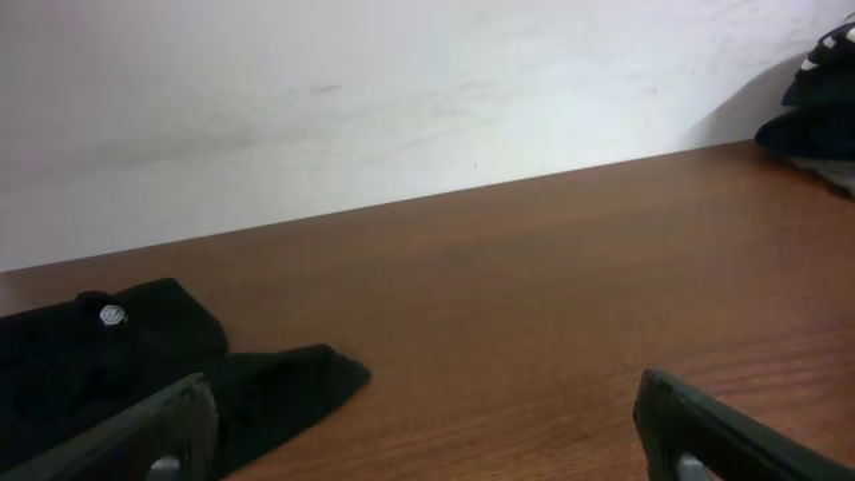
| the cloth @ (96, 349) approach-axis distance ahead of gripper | 184 millimetres |
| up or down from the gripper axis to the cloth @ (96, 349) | down |
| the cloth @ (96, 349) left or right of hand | left |
